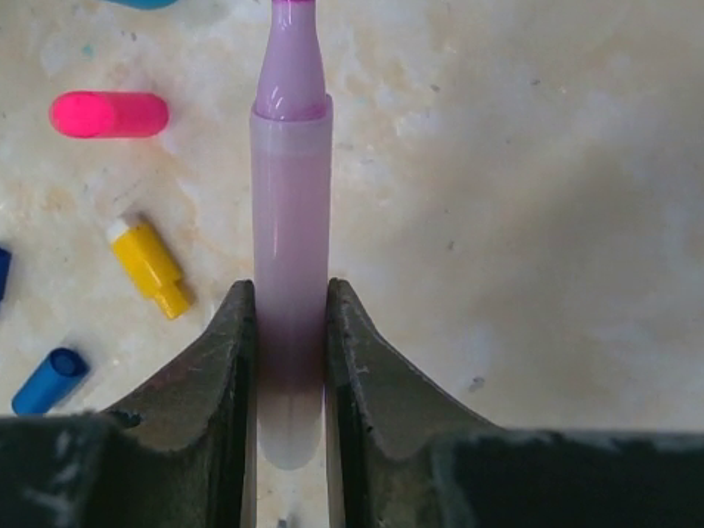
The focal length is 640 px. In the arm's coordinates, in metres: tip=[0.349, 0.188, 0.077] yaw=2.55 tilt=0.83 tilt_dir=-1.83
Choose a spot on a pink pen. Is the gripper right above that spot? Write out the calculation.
Pink pen: pixel (290, 120)
Spot straight below the gripper: (364, 251)
Offset right in the picture ≈ 0.013 m, ignoring height (the point only appears left of the landing spot because of the viewpoint)
Offset up in the picture ≈ 0.039 m
Picture right, in the arm's axes = (cos(yaw), sin(yaw)) = (cos(2.55), sin(2.55)) = (-0.830, 0.558)
Picture up, in the arm's axes = (-sin(yaw), cos(yaw)) = (-0.558, -0.830)
Move = offset right × picture right + offset up × picture up = 0.013 × (-0.830, 0.558) + 0.039 × (-0.558, -0.830) = (-0.033, -0.025) m
Target = tip + move = (0.349, 0.188) + (-0.033, -0.025) = (0.316, 0.163) m
Distance to move = √((-0.033)² + (-0.025)²) = 0.041 m
Lined up (within 0.02 m)? 0.041 ≥ 0.02, so no
